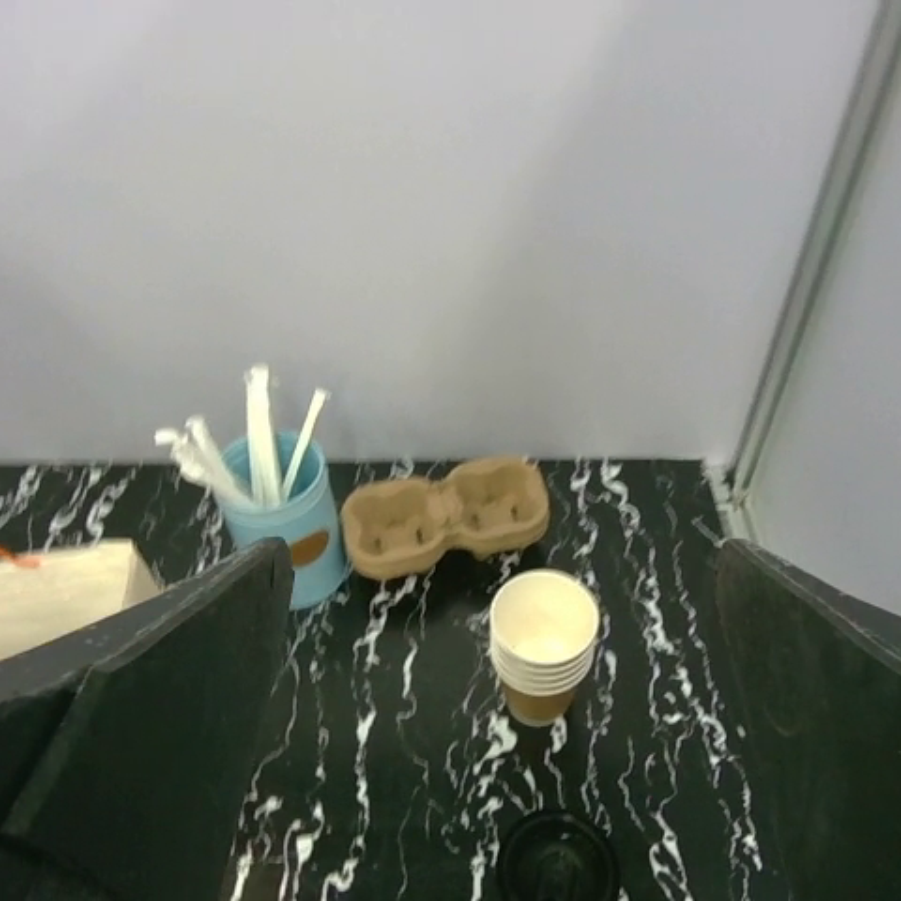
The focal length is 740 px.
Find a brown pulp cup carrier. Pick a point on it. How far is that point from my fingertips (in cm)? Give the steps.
Where the fingertips would meet: at (501, 554), depth ≈ 14.9 cm
Brown pulp cup carrier: at (488, 507), depth ≈ 82.3 cm
Forward = object depth - fingertip depth = 82.3 - 14.9 = 67.4 cm
Right of the fingertips ≈ -2.2 cm
Down from the fingertips ≈ 3.6 cm
Straight-line distance = √(forward² + right² + down²) = √(67.4² + (-2.2)² + 3.6²) = 67.5 cm
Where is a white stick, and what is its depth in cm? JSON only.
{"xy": [321, 395], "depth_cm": 69.9}
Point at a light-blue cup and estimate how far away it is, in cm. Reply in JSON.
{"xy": [305, 520], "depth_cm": 69.8}
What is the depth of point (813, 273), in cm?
70.9
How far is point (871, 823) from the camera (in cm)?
8.5
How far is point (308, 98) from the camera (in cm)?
60.7
